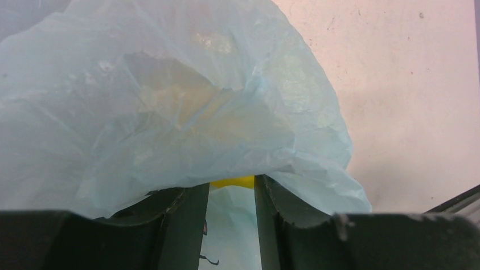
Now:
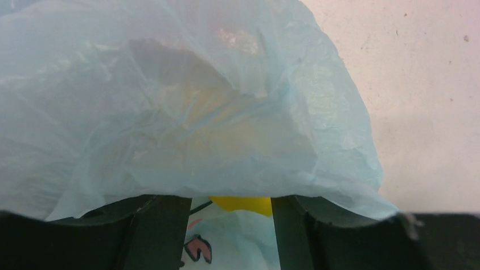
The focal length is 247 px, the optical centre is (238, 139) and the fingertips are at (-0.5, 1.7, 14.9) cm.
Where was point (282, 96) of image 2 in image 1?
[256, 87]
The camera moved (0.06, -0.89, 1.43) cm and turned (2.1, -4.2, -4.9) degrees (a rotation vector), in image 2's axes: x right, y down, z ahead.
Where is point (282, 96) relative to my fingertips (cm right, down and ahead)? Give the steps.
Same point in image 1: (256, 87)
Lens distortion: small
With the camera's turn undone = (256, 87) rotated by (-2.1, 4.2, 4.9) degrees = (278, 98)
Parallax in x = 278 - 282 = -4 px, too small to triangulate
Depth: about 19.4 cm
Right of the camera = (x - centre x) * depth / focal length = (282 - 238) * 19.4 / 247 = 3.5 cm
Down from the camera = (y - centre y) * depth / focal length = (96 - 139) * 19.4 / 247 = -3.4 cm
Offset = (right, down, depth) - fingertips = (3.5, -3.4, 19.4) - (-0.5, 1.7, 14.9) = (4.0, -5.1, 4.5) cm
Would closing now pinch that exact spot? no
